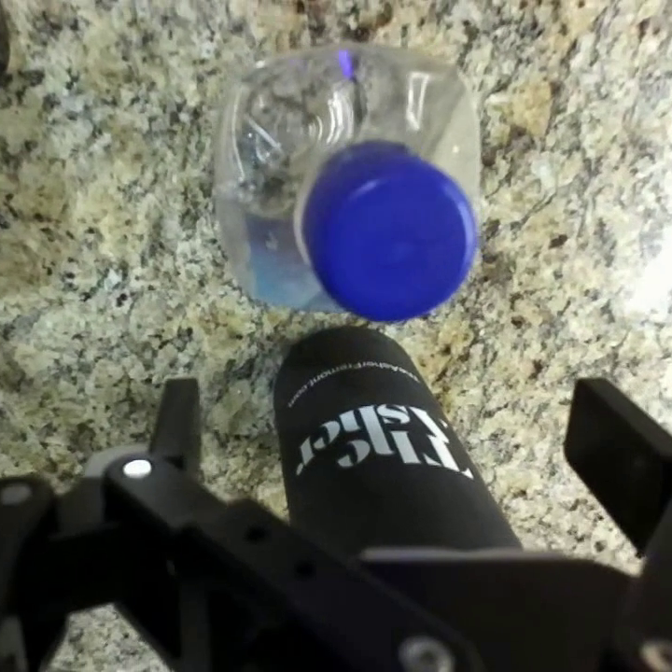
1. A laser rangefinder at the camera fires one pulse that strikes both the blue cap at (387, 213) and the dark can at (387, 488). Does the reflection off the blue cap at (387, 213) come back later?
No.
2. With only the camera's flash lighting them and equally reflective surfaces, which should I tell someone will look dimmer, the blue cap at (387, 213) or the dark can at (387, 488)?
The dark can.
